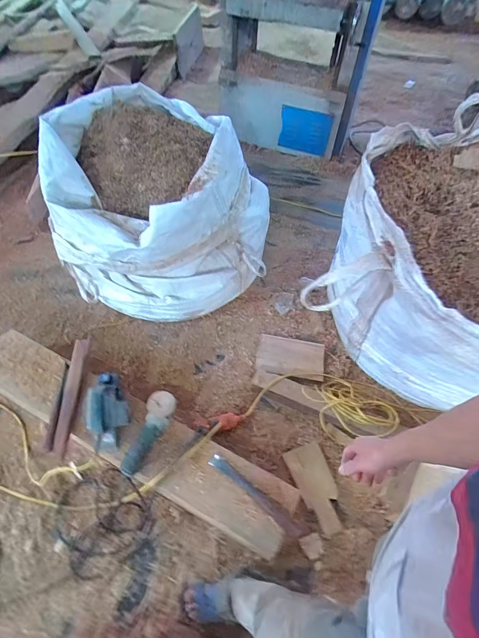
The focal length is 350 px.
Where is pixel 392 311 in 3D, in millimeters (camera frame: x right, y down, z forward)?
(455, -22, 1056)

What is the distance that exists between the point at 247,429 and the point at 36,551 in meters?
0.82

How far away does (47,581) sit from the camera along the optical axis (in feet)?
3.72

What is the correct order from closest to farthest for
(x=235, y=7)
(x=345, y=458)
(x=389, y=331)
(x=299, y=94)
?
1. (x=345, y=458)
2. (x=389, y=331)
3. (x=235, y=7)
4. (x=299, y=94)

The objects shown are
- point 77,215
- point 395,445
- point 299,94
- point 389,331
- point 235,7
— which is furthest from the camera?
point 299,94

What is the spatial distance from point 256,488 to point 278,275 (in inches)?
46.65

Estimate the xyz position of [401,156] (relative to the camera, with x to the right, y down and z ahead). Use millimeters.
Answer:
(575, -575, 1258)

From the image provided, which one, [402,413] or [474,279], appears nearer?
[474,279]

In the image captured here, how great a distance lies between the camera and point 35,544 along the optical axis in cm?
118.3

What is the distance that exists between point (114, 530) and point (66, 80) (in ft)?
8.52

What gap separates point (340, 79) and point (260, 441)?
6.537 ft

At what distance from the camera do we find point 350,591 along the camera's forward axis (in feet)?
3.80

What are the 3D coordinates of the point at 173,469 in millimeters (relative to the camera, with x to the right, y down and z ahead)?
(-219, 496, 1168)

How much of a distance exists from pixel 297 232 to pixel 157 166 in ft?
3.33

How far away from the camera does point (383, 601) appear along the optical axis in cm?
47.4

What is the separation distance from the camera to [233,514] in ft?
3.68

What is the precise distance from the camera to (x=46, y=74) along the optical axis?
87.74 inches

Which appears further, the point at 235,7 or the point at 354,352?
the point at 235,7

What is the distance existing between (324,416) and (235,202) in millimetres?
1040

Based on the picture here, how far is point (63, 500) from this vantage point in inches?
49.62

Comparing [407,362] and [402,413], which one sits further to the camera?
[402,413]

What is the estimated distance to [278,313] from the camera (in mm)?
1843

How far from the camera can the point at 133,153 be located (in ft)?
5.06
